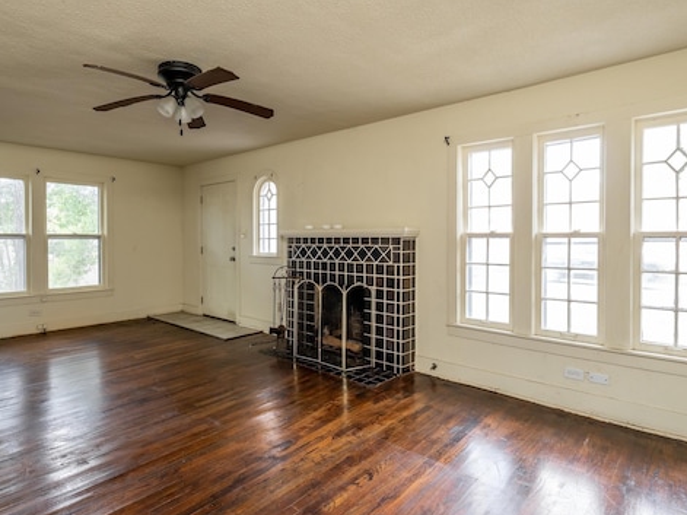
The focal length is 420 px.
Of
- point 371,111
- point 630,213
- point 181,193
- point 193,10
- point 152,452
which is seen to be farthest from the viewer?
point 181,193

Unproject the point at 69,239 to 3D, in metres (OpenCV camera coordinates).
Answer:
(-3.87, -0.25, 5.73)

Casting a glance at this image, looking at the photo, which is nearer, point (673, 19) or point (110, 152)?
point (673, 19)

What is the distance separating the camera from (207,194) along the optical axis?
6536mm

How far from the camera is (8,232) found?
17.0 ft

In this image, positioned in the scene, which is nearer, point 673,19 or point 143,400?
point 673,19

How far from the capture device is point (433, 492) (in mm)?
2237

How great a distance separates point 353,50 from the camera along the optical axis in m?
2.66

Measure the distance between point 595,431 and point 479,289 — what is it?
4.32 feet

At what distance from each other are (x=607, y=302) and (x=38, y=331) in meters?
6.45

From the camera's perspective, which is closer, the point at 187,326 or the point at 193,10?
the point at 193,10

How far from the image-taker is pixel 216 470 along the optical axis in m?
2.37

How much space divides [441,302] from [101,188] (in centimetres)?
514

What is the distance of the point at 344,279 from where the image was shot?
4.36 meters

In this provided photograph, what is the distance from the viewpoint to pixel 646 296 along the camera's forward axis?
3.03 m

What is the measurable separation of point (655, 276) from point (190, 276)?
20.3 ft

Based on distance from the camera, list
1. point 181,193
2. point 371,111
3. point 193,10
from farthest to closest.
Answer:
point 181,193 → point 371,111 → point 193,10

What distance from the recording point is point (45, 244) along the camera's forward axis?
547 centimetres

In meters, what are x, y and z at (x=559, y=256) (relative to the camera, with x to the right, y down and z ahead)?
(1.69, -0.02, 3.37)

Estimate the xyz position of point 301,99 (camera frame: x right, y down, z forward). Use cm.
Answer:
(-38, -139, 360)

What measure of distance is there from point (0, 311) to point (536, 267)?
6158 mm

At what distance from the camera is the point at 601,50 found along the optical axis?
2735mm

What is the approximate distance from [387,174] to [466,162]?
81cm
